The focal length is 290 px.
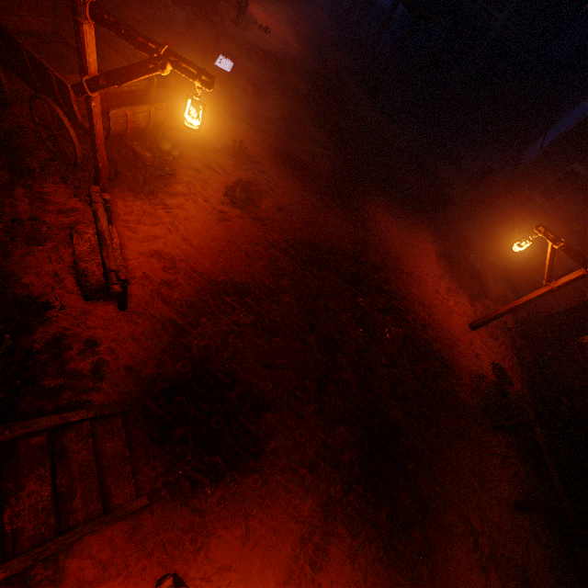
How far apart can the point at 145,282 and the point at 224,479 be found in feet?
11.0

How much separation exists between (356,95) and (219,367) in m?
15.7

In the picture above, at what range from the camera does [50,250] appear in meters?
4.71

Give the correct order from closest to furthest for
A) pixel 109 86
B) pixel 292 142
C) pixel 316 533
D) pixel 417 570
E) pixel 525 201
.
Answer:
1. pixel 109 86
2. pixel 316 533
3. pixel 417 570
4. pixel 292 142
5. pixel 525 201

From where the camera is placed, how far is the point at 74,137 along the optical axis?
16.4 ft

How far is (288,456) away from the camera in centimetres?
464

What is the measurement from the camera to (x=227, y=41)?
1161 cm

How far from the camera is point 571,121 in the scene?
89.6 feet

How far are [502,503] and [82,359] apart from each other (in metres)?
8.05

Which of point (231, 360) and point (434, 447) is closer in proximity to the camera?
point (231, 360)

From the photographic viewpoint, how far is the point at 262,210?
24.1ft

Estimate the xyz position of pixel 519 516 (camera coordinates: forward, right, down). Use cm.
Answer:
(591, 453, 448)

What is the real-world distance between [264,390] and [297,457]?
1174mm

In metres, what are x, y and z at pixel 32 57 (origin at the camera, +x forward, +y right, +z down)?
(4.52, -4.01, -3.63)

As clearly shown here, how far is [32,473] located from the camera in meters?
3.03

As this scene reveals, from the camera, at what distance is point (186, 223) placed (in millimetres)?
6133

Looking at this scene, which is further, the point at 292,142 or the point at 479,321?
the point at 292,142

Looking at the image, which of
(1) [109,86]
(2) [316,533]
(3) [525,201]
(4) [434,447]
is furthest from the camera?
(3) [525,201]

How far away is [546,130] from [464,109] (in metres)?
4.46

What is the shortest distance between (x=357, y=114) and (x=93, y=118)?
41.0ft

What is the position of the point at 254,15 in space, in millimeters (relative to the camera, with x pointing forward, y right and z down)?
(14609, -1940, -13856)

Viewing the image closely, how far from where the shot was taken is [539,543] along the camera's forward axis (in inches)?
228

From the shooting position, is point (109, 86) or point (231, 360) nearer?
point (109, 86)
